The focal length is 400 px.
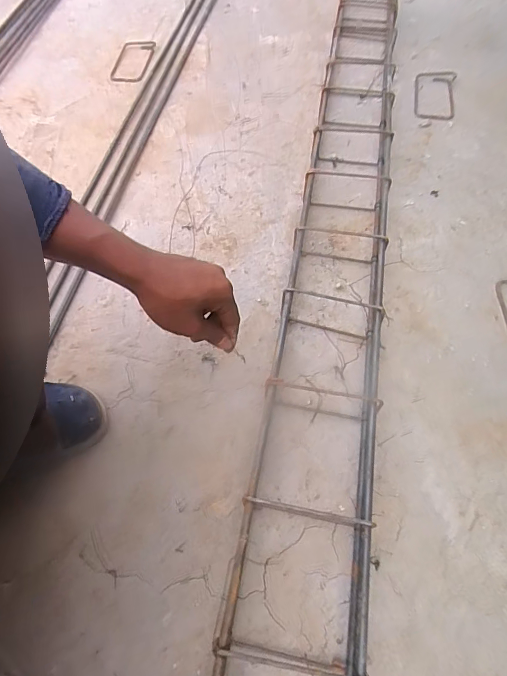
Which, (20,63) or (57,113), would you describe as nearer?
(57,113)

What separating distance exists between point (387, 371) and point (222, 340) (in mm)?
268

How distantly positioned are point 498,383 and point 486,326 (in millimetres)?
96

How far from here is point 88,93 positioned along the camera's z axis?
953 millimetres

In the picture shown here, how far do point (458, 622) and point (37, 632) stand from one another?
1.506ft

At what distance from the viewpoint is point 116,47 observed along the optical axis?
1055 mm

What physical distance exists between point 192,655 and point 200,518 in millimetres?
133

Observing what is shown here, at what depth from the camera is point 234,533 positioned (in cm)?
48.8

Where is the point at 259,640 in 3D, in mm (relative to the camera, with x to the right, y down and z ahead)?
(6, 325, 438)

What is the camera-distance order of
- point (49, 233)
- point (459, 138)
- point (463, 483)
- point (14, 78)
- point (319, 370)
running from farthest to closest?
point (14, 78) > point (459, 138) > point (319, 370) > point (463, 483) > point (49, 233)

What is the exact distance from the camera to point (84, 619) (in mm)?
449

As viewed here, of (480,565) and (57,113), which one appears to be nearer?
(480,565)

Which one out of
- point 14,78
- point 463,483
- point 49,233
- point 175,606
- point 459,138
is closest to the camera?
point 49,233

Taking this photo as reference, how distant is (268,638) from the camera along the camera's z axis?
1.440ft

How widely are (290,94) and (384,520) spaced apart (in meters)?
0.92

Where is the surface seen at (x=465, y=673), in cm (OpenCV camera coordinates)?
(21.7, 34.3, 42.3)

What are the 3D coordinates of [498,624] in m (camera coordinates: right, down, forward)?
(0.261, 0.307, 0.442)

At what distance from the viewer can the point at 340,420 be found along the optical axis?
556mm

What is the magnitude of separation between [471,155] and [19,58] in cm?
112.6

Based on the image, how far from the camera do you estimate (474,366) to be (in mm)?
598

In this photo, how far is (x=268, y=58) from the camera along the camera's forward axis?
1034mm

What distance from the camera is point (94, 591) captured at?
1.512 ft

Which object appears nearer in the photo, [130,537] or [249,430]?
[130,537]
